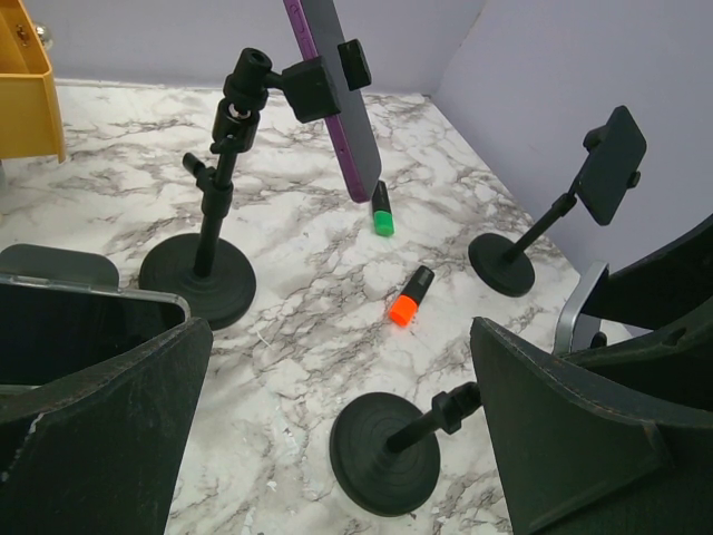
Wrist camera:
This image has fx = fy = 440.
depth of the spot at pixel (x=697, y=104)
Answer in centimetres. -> 60.3 centimetres
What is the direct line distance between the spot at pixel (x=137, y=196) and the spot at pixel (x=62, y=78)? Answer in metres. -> 0.216 metres
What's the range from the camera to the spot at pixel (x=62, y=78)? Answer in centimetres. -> 54.5 centimetres
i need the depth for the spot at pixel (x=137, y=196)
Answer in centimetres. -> 48.0 centimetres
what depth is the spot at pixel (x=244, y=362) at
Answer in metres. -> 0.417 metres
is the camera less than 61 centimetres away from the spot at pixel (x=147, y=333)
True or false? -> true
